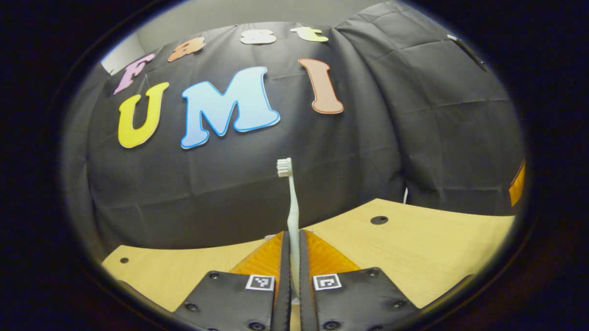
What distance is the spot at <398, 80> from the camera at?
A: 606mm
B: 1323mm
A
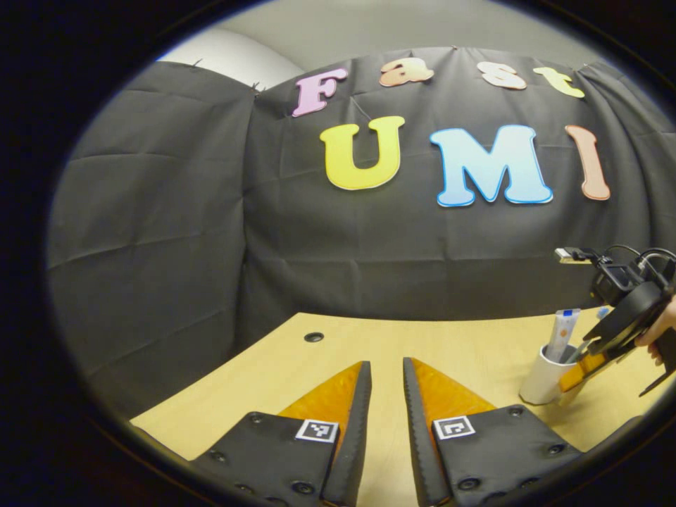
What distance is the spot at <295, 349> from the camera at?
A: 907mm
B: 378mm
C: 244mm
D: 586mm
D
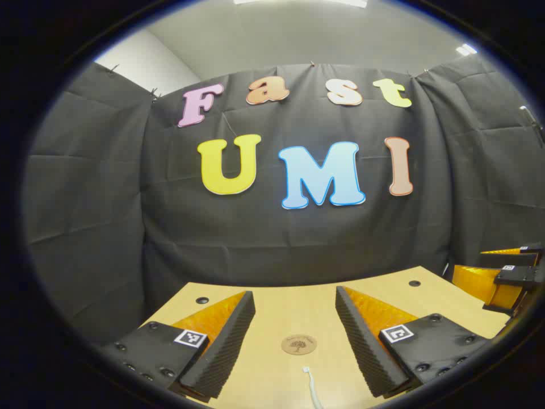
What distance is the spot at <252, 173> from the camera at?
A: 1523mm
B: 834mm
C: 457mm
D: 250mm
B
